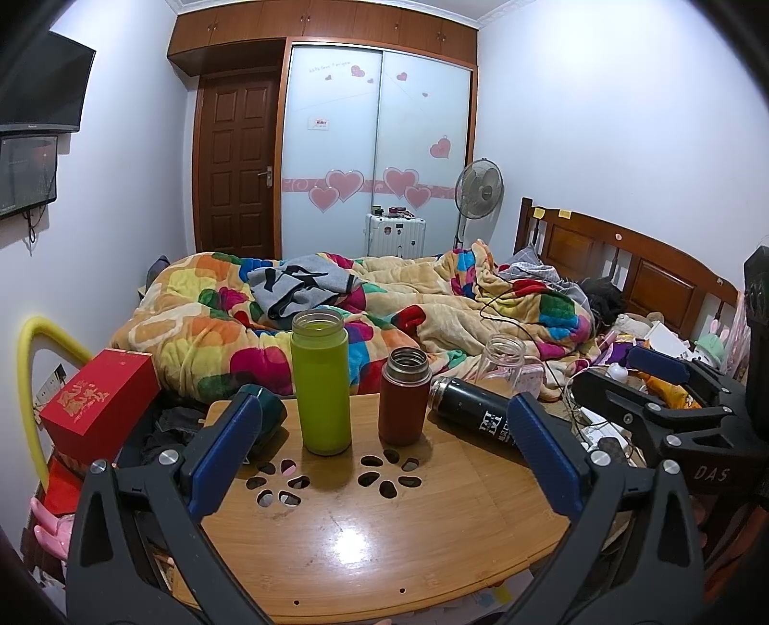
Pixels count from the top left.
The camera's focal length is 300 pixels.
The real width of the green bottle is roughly 6.0 centimetres.
